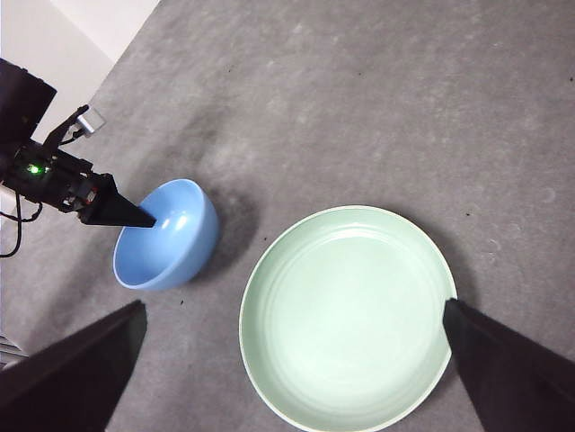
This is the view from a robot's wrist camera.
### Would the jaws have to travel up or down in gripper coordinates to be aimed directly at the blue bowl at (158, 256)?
Move the gripper down.

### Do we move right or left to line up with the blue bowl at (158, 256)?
Left, no doubt.

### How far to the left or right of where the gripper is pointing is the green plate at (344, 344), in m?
It's 0.044 m to the right.

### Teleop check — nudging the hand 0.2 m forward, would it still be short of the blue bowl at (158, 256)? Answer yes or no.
Yes

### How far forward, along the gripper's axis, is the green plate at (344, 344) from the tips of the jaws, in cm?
Approximately 19.1 cm.

